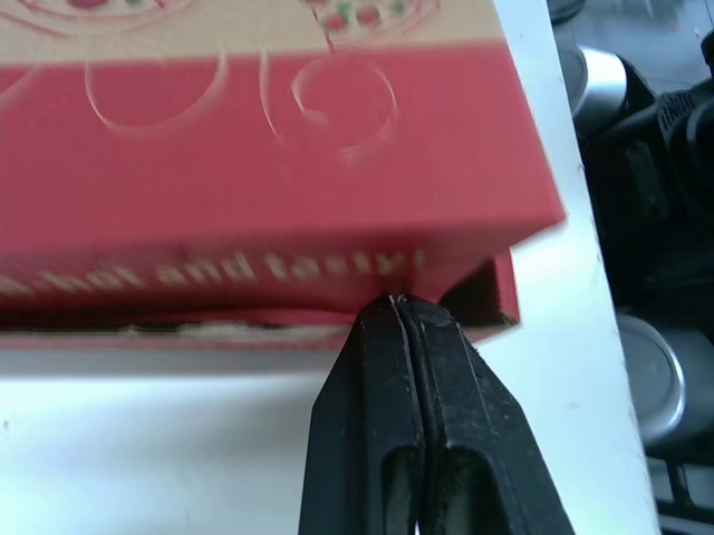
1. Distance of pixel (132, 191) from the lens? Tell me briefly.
That's 7.6 centimetres.
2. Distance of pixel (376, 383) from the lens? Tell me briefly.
That's 6.4 centimetres.
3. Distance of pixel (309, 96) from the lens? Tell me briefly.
That's 8.6 centimetres.
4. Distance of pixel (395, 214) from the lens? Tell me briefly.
That's 7.4 centimetres.
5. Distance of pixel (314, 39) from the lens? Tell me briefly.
That's 9.3 centimetres.
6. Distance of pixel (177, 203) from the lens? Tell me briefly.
That's 7.5 centimetres.
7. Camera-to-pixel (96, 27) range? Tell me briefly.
It's about 9.4 centimetres away.
